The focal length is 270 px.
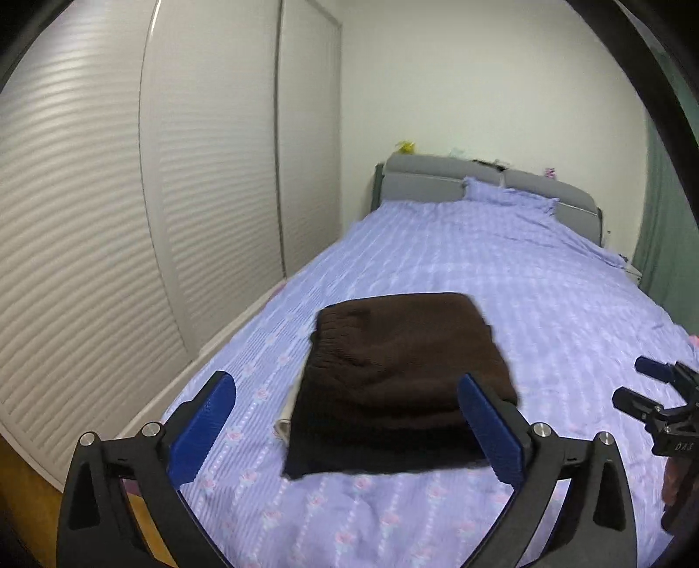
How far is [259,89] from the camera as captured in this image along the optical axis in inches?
43.88

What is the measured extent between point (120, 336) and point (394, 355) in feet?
3.361

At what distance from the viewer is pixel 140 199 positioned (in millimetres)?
743

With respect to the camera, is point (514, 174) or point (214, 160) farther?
point (514, 174)

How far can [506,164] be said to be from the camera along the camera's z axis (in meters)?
1.678

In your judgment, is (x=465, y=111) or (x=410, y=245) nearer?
(x=410, y=245)

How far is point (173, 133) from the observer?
2.534ft

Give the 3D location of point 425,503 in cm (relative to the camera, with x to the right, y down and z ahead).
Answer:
(9.8, 25.8, 25.5)

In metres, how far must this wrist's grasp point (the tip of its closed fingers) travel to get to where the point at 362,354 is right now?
0.173

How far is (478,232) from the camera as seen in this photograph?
1.244 metres

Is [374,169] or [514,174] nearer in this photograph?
[514,174]

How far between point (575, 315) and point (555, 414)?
0.402m

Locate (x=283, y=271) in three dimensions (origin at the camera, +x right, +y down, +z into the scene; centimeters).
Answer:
(-42.2, -17.0, 176.9)

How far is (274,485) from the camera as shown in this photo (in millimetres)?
257

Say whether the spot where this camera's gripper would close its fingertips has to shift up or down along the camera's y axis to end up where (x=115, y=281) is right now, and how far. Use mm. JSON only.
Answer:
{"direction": "up", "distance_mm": 89}

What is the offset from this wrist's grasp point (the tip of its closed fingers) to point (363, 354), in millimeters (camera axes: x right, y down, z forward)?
(19, 30, 170)

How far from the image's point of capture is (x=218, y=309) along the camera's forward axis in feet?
4.217

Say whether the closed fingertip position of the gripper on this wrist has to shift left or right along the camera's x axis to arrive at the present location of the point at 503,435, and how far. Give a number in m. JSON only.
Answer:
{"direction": "right", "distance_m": 0.049}

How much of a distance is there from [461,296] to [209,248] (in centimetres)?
115.6

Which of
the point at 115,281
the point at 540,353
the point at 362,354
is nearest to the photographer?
the point at 362,354

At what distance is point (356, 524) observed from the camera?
24.0 centimetres

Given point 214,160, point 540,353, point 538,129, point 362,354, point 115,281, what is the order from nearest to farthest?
point 362,354
point 540,353
point 115,281
point 214,160
point 538,129

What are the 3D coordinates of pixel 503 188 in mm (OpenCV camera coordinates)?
(1105, -761, 1563)

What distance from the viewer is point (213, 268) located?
1209 millimetres

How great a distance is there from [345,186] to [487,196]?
127.8 cm

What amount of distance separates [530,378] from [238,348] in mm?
560

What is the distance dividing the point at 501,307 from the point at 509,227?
3.016 feet
